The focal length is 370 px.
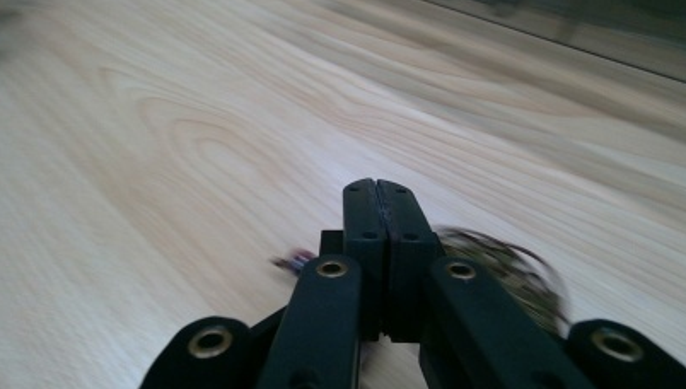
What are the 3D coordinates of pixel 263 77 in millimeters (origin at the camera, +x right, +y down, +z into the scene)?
(-43, -63, 200)

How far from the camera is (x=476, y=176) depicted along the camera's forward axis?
15.1 cm

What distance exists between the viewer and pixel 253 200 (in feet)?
0.502

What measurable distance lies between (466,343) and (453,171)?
105 millimetres

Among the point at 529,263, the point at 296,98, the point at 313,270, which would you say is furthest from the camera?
the point at 296,98

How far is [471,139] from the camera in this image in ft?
0.533

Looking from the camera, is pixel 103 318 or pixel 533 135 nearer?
pixel 103 318

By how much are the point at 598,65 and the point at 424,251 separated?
0.170 metres

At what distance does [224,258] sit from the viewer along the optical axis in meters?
0.139

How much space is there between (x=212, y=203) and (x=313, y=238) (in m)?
0.047

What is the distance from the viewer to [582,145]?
155 millimetres

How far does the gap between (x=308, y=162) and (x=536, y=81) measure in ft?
0.390

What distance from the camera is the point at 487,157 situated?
0.156 meters

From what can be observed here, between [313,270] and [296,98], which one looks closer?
[313,270]

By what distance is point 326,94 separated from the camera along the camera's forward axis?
0.188 metres

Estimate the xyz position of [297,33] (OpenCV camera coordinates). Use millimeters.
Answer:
(-27, -96, 222)

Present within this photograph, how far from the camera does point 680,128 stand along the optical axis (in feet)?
0.511
